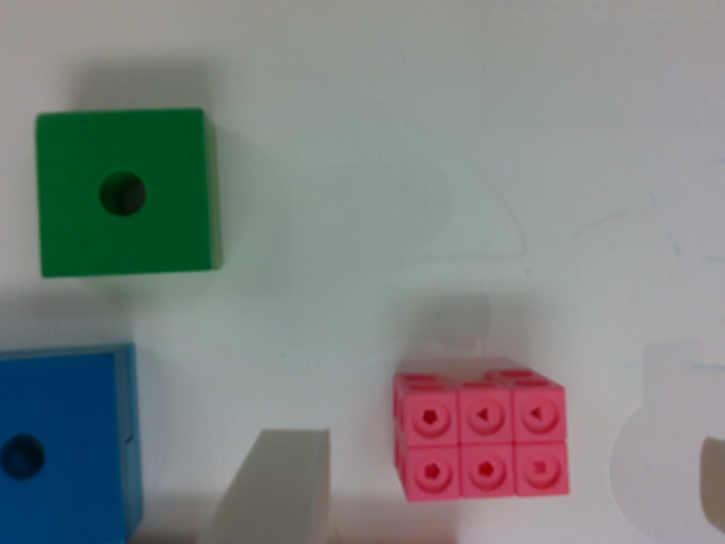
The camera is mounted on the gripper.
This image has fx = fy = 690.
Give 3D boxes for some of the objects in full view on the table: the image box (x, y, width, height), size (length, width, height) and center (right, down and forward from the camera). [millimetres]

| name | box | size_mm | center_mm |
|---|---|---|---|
| pink plastic cube block | [396, 379, 62, 68] | [22, 21, 39] | [22, 52, 270] |
| green block with hole | [36, 109, 184, 168] | [62, 59, 29] | [-86, -29, 267] |

